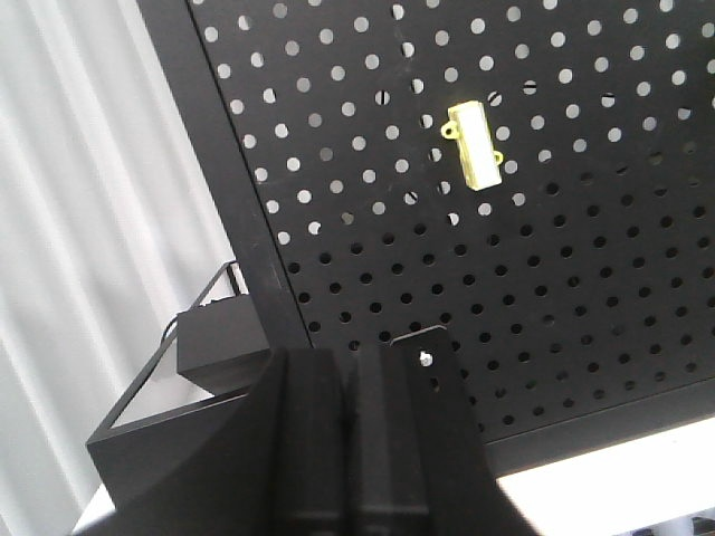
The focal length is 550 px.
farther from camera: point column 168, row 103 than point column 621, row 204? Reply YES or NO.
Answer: YES
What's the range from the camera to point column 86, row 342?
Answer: 98.5 centimetres
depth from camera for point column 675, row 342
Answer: 28.1 centimetres
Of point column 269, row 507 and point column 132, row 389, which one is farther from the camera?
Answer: point column 132, row 389
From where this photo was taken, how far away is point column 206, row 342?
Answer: 33.3 centimetres
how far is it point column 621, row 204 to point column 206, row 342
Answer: 23.9 centimetres
